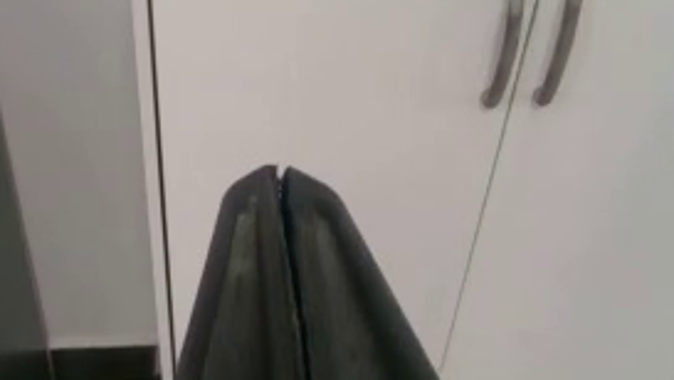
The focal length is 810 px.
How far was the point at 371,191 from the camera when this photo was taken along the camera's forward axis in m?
0.571

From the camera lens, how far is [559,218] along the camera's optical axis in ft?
2.031

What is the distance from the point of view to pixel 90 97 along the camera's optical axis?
775 mm

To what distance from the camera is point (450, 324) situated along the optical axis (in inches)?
26.70

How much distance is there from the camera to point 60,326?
0.963 metres

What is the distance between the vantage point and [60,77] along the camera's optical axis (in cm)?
75.7

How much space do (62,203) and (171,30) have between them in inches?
17.40

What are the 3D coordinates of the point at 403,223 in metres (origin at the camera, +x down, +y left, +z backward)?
(0.025, -0.044, -0.596)

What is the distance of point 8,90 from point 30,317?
268mm

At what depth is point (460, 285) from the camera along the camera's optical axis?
649 mm

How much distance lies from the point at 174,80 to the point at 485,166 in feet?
0.731

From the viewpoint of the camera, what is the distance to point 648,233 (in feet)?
2.104

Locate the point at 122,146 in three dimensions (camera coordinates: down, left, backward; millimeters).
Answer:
(-44, 222, -815)

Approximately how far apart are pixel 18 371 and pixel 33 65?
12.43 inches

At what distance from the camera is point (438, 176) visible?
0.575m

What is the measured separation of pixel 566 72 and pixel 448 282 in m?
0.188

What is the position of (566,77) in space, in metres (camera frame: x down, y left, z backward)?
(-0.069, -0.140, -0.541)
